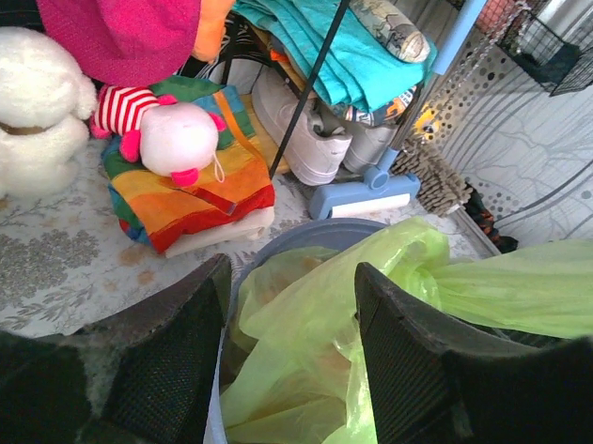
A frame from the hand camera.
> How far away does the spot at <125, 107> sit from the point where this was shot? Round it. Reply in plain English.
0.53m.
> Is the spot at <191, 192> or is the spot at <272, 153> the farther one from the camera? Reply in plain English.
the spot at <272, 153>
> distance from camera to the spot at <185, 90>? Round it. Reply in plain English.
It's about 0.62m away.
